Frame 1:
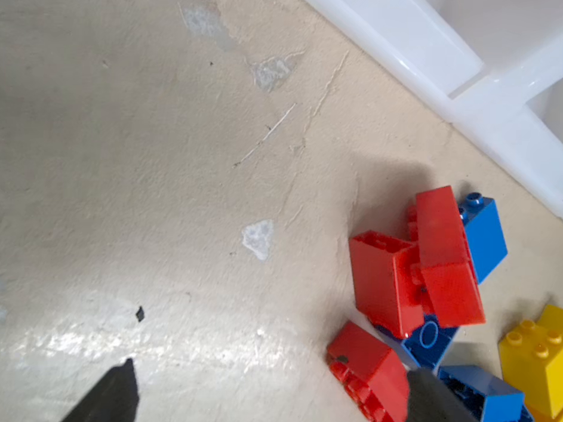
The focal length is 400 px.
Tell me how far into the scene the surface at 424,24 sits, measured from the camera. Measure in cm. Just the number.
15.8

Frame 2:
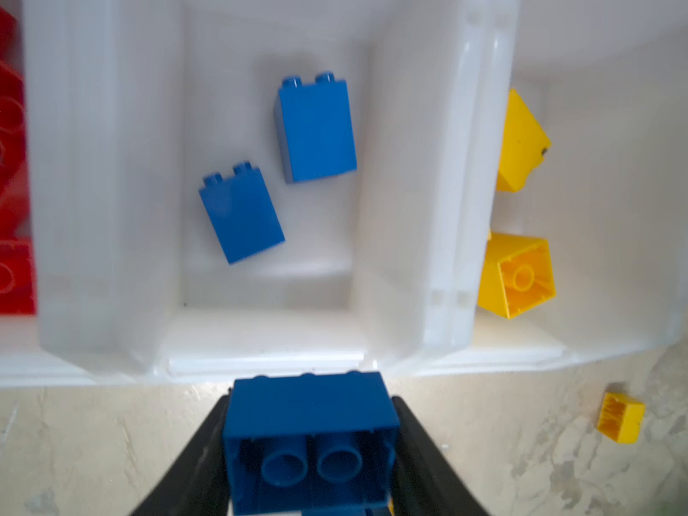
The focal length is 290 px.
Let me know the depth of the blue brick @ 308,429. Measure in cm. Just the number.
7.7

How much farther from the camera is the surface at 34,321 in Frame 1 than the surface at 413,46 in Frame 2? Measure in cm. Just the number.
2.6

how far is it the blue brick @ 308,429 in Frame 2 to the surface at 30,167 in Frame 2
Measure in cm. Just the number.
9.8

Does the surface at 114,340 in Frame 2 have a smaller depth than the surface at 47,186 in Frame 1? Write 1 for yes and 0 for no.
1

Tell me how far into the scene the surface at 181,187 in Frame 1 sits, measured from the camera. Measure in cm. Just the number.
16.4

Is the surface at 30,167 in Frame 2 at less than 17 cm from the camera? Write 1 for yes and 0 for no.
1

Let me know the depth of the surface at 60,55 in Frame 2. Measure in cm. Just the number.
6.5

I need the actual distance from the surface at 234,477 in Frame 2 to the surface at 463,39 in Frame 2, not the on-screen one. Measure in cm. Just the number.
14.0

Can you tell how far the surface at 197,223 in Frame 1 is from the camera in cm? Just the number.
17.0

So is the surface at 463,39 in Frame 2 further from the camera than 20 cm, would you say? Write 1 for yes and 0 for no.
0

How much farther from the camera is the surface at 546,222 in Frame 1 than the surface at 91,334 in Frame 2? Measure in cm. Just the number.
22.9

